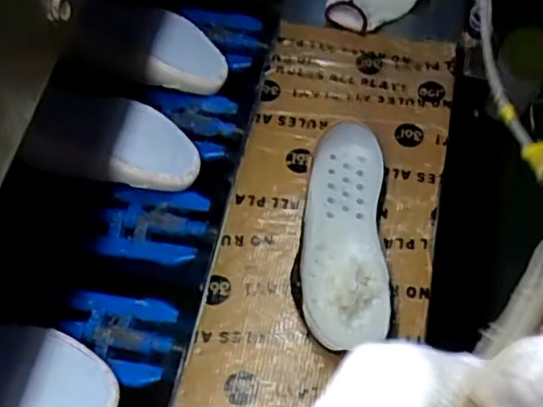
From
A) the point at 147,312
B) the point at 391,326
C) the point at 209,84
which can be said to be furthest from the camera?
the point at 209,84

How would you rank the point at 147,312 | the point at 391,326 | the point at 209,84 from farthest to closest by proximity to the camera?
the point at 209,84 → the point at 147,312 → the point at 391,326

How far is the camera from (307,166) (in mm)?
701

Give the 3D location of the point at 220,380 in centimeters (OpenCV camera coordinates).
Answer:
(-5.0, 17.3, 61.1)

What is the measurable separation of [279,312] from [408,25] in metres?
0.378

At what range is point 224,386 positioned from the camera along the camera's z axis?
1.996ft

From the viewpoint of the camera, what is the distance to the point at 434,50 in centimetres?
73.5

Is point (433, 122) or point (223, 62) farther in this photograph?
point (223, 62)

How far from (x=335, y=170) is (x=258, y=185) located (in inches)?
3.41

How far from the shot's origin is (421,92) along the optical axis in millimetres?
720

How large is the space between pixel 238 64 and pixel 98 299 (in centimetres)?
33.3

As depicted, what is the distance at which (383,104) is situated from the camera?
28.46 inches

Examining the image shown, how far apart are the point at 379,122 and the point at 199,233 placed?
0.786ft

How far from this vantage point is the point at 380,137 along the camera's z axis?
0.711 meters

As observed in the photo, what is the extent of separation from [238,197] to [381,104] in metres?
0.197

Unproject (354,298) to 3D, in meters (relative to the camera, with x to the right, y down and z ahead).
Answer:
(0.079, 0.091, 0.593)

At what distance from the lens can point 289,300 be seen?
0.646 meters

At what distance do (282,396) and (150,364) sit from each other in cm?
15.1

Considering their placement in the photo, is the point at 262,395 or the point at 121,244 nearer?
the point at 262,395

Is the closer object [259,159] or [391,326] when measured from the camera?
[391,326]

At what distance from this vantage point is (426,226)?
0.666 metres

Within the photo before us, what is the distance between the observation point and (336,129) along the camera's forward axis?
687 millimetres

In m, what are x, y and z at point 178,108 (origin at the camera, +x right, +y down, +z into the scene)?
(-0.110, -0.113, 0.783)
